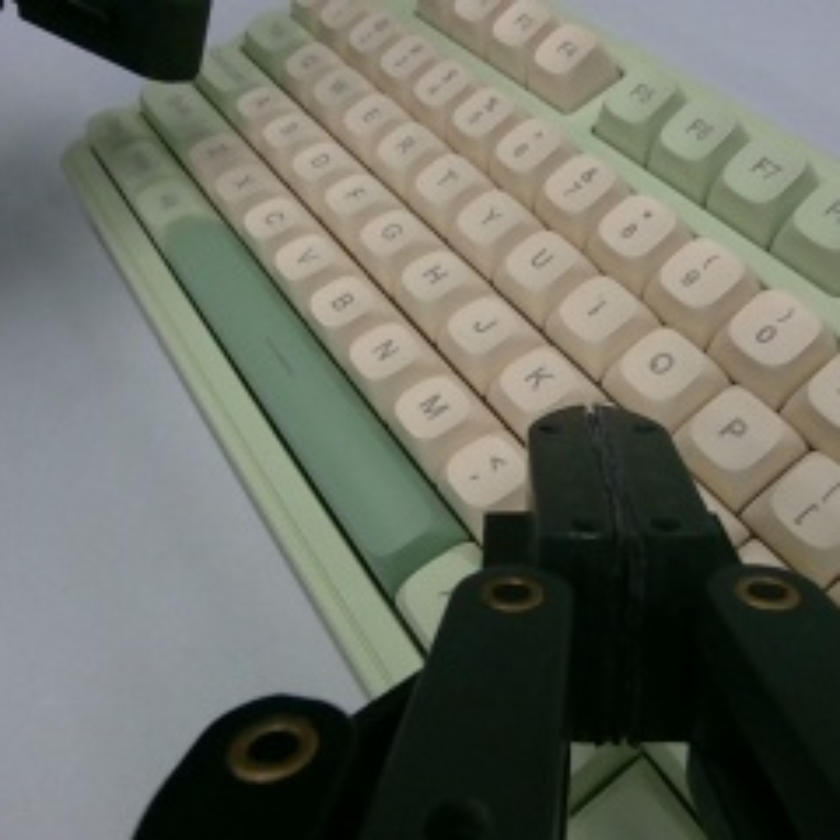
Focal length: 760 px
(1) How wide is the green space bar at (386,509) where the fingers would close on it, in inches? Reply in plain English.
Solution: The estimated width of the green space bar at (386,509) is 0.7 inches.
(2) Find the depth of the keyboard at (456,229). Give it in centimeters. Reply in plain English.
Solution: The camera sees the keyboard at (456,229) at a depth of 17.5 centimeters.
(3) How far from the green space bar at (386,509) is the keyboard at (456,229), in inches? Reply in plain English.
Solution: distance from the keyboard at (456,229) to the green space bar at (386,509) is roughly 2.8 inches
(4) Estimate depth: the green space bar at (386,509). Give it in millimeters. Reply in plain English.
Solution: The depth of the green space bar at (386,509) is 140 millimeters.
